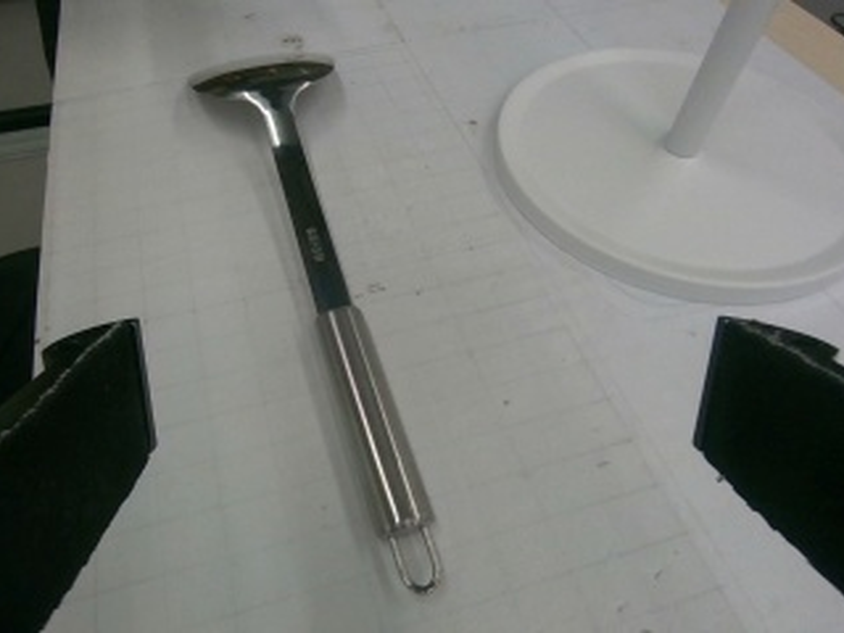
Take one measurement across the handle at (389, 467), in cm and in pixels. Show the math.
Physical size ≈ 11.9 cm
Endpoints: (342, 306), (426, 592)
Size in the image = √((426 − 342)² + (592 − 306)²) = 298 px
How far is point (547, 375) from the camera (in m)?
0.253
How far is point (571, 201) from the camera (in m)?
0.301
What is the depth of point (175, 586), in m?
0.205
